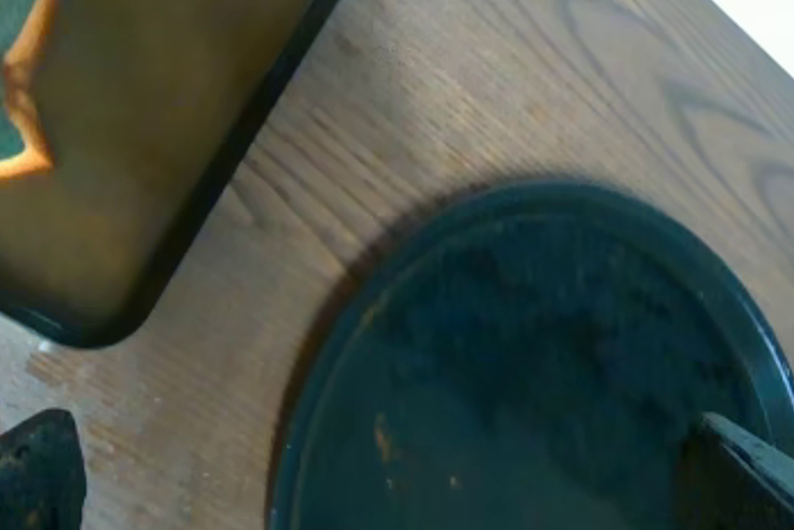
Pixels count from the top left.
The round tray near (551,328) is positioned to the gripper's right.
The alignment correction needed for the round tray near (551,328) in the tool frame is 10 centimeters to the right and 18 centimeters down.
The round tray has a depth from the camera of 42 centimeters.
